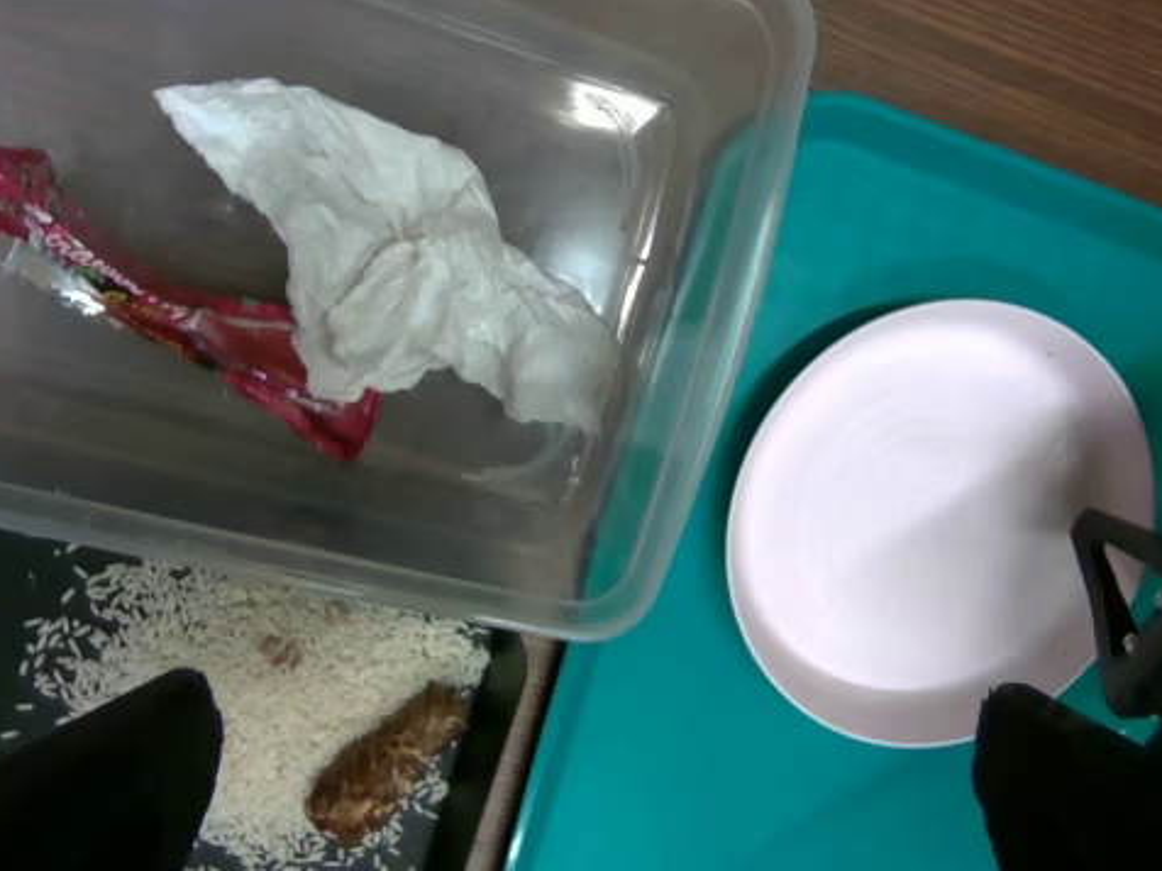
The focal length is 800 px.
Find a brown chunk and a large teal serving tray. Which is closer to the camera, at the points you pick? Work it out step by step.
Brown chunk: pixel (379, 764), depth ≈ 30.3 cm
Large teal serving tray: pixel (692, 777), depth ≈ 34.5 cm
Comparison: 30.3 < 34.5
Answer: brown chunk
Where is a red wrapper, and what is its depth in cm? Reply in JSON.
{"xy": [233, 333], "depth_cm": 25.5}
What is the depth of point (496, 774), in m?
0.330
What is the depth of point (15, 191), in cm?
21.5
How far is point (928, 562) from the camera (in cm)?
34.1
